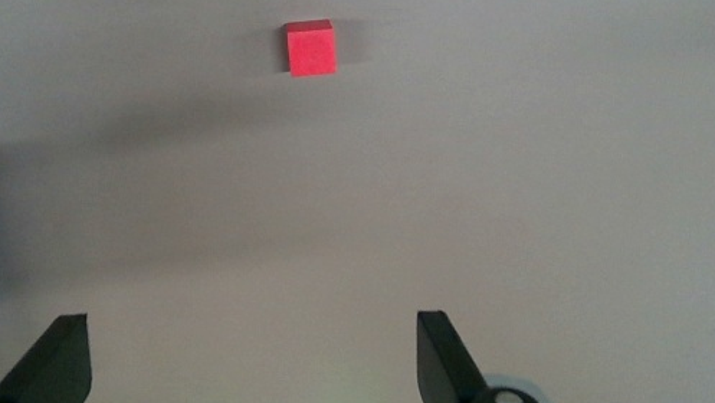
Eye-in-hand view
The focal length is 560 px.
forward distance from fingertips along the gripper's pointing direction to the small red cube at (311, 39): 27 centimeters.
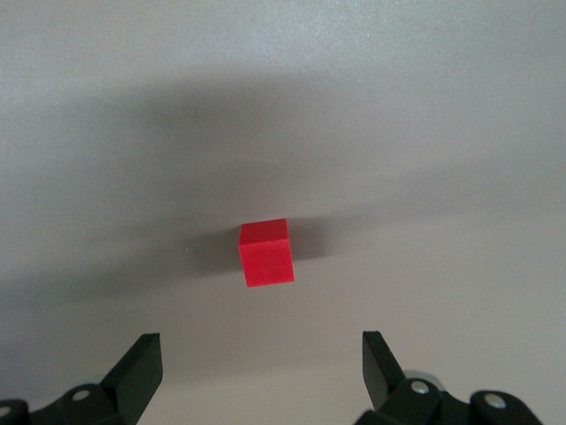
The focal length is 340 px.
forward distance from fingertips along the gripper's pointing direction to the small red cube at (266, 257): 8 centimeters.
